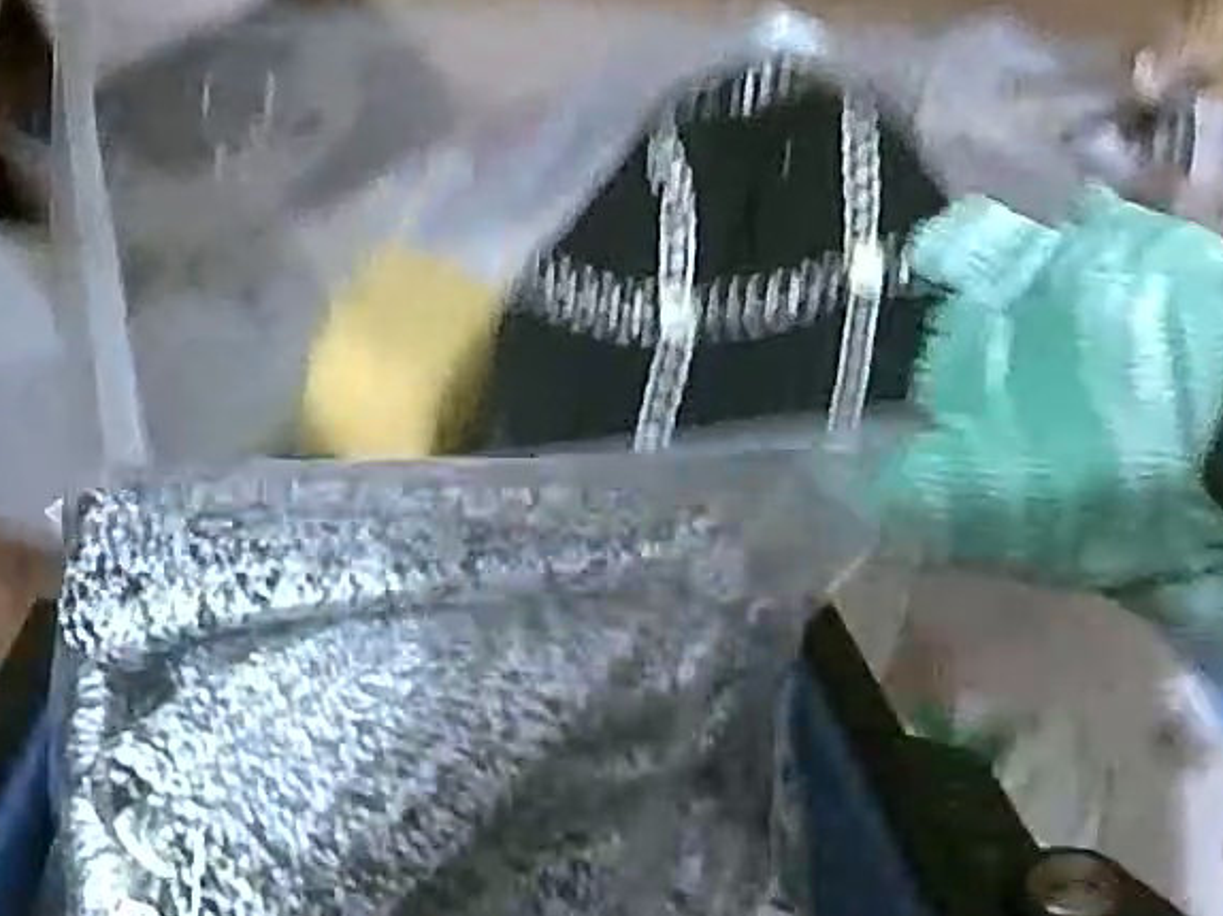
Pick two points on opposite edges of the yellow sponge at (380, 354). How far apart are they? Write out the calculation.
Real size ≈ 3.6 cm
Opposite edges: (316, 340), (484, 379)
Apparent size = √((484 - 316)² + (379 - 340)²) = 172 px
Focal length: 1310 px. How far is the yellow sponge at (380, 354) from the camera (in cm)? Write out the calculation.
Depth = focal length · real size / apparent size = 1310 · 3.6 / 172 = 27.4 cm
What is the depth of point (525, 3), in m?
0.45
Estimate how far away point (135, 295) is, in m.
0.33
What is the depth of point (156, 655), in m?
0.10
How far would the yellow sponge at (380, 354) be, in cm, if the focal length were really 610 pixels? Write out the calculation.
Depth = focal length · real size / apparent size = 610 · 3.6 / 172 = 12.8 cm
